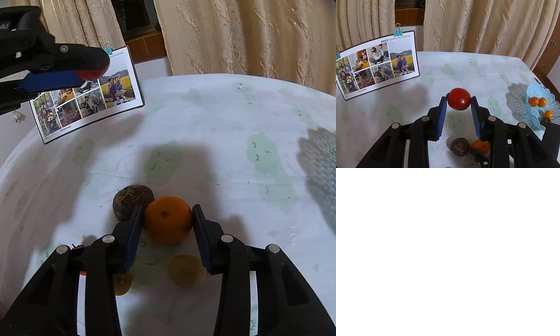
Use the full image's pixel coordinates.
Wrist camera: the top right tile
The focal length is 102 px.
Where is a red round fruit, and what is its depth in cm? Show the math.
Pixel: (459, 99)
Edges: (446, 99), (471, 99)
Apparent span = 471 - 446 = 25 px
Real span ≈ 2.8 cm
Distance from the camera = focal length × real span / apparent span = 102 × 2.8 / 25 = 11.4 cm
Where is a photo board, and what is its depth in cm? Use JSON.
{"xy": [375, 65], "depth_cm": 20.8}
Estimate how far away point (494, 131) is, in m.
0.061
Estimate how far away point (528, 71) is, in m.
0.491
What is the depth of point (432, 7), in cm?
45.1
